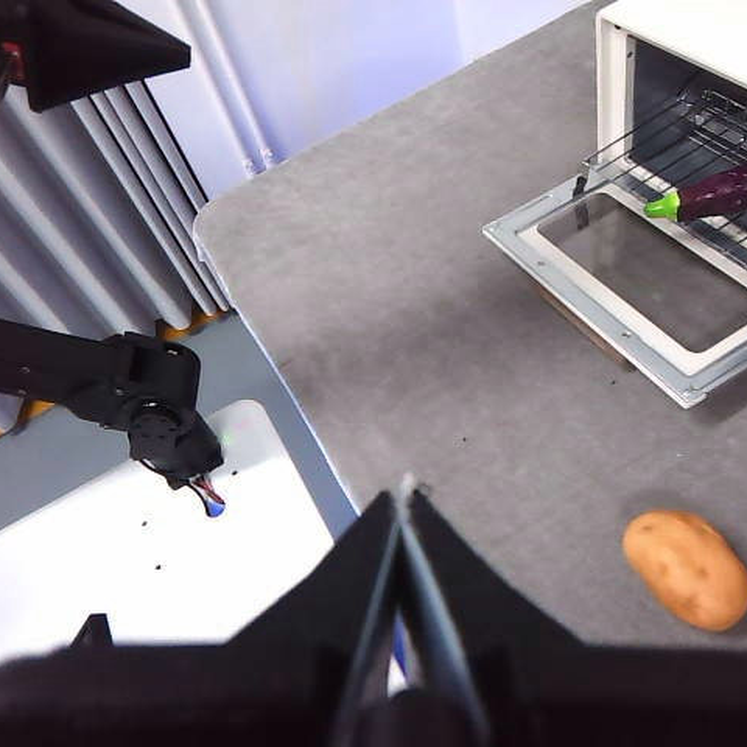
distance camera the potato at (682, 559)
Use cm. About 47.4 centimetres from the camera.
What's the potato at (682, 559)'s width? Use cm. Just about 6.1 centimetres.
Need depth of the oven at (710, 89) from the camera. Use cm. Roughly 72.1 centimetres from the viewpoint.
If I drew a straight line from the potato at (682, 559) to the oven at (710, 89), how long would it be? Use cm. It comes to 50.0 centimetres.
